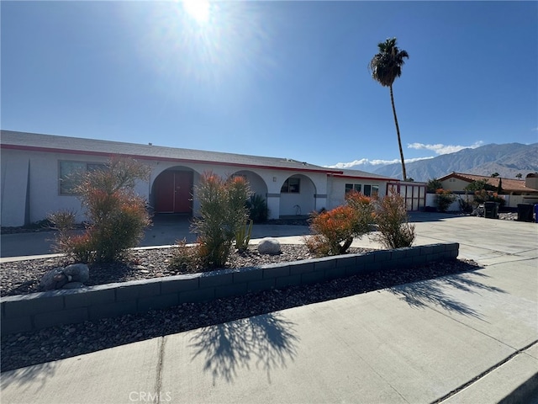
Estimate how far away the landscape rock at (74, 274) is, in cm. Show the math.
Endpoints: (63, 273), (89, 273)
Real size: about 33.8 cm
Size in the image = 89 - 63 = 26 px
Focal length: about 250 px
Depth = focal length * real size / size in the image = 250 * 33.8 / 26 = 325.0 cm
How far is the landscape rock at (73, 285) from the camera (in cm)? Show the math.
Endpoints: (61, 287), (85, 286)
Real size: about 28.8 cm
Size in the image = sqrt((85 - 61)^2 + (287 - 286)^2) = 24 px
Depth = focal length * real size / size in the image = 250 * 28.8 / 24 = 300.0 cm
